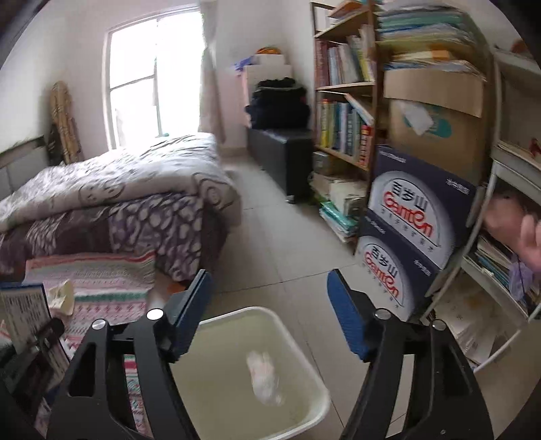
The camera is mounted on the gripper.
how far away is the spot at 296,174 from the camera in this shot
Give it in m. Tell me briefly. Close to 1.124 m.
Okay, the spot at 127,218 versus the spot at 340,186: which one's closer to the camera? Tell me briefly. Should be the spot at 127,218.
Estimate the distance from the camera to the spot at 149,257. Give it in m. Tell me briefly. Maybe 0.444 m.
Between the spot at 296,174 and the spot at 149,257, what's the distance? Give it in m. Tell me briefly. Somewhere around 0.881 m.
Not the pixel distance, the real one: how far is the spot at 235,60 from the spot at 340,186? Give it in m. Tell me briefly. They're about 2.022 m apart.
